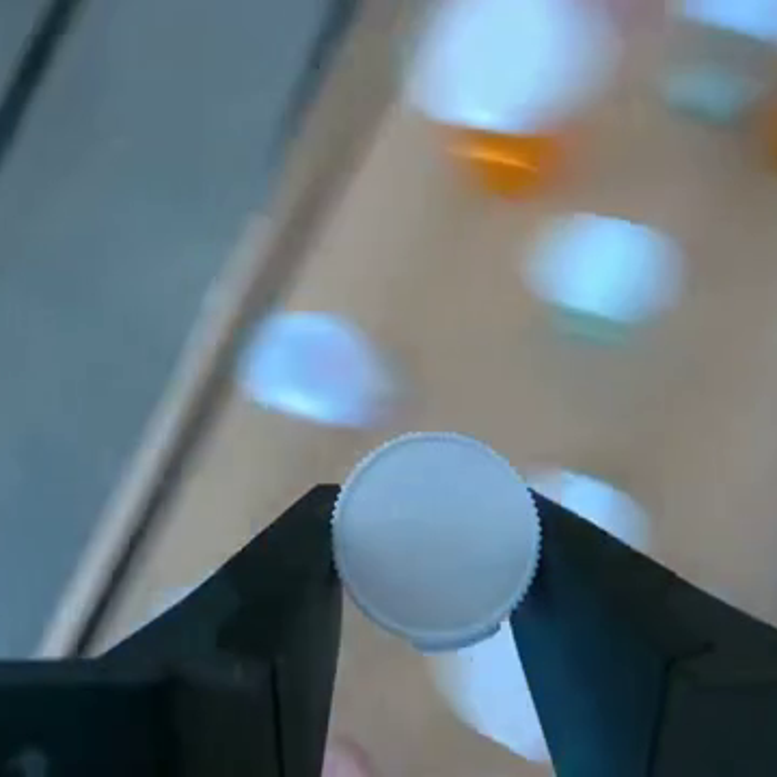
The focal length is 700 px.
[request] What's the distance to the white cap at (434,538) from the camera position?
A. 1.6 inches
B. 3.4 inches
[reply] B. 3.4 inches
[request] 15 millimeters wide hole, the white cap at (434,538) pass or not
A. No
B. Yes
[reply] A. No
